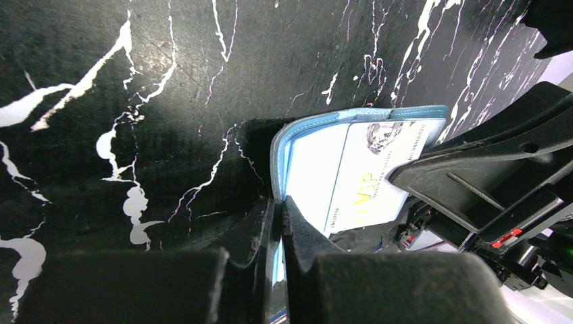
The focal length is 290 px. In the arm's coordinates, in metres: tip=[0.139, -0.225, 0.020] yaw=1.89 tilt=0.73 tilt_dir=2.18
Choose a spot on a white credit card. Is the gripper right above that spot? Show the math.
White credit card: at (384, 144)
Where the gripper would land: (266, 190)
Offset right in the image ≈ 0.072 m
Offset up in the image ≈ 0.009 m
Image right, in the arm's axes = (cos(yaw), sin(yaw)) = (cos(1.89), sin(1.89)) = (-0.314, 0.949)
Image up, in the arm's axes = (-sin(yaw), cos(yaw)) = (-0.949, -0.314)
Move = offset right * image right + offset up * image up = 0.072 * (-0.314, 0.949) + 0.009 * (-0.949, -0.314) = (-0.031, 0.066) m
Target = tip + move = (0.139, -0.225) + (-0.031, 0.066) = (0.108, -0.159) m
Length of the move = sqrt((-0.031)^2 + 0.066^2) = 0.073 m
Lined up (within 0.02 m)? 0.073 >= 0.02, so no
